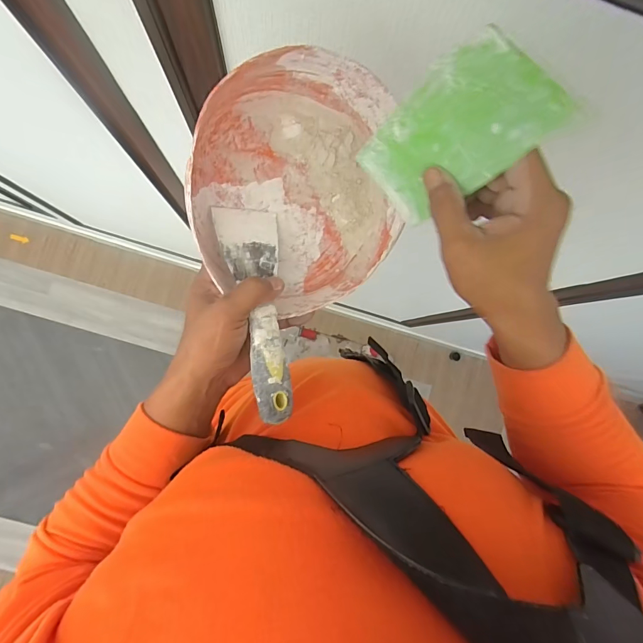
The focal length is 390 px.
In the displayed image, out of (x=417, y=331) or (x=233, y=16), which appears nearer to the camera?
(x=233, y=16)

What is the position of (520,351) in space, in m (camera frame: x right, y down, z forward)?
(0.147, 0.022, 0.286)

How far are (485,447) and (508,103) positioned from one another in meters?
0.272

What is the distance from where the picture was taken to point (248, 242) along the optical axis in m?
0.348

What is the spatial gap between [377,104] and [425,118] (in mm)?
100

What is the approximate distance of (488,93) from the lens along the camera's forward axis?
220 millimetres

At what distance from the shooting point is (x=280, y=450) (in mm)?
288

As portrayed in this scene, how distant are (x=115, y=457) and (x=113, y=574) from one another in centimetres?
13.4

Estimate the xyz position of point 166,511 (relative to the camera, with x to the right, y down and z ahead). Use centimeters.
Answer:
(-9.6, 11.8, 23.9)

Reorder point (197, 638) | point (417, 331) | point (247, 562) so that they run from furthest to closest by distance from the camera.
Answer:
point (417, 331), point (247, 562), point (197, 638)

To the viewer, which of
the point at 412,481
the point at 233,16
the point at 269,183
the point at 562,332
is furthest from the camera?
the point at 233,16

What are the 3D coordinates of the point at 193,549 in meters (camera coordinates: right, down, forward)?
(-0.068, 0.121, 0.205)

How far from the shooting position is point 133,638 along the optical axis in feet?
0.571

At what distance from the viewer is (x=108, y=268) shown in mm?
2371

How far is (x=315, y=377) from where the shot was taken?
1.272 feet

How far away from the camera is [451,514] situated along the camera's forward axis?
22.6cm

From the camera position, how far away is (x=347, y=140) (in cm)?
37.3

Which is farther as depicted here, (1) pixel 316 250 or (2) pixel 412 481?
(1) pixel 316 250

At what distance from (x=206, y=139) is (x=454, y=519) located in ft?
1.097

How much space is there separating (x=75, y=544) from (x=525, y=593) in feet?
1.037

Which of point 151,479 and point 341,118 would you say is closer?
point 151,479

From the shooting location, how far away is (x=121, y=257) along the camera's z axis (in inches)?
90.42
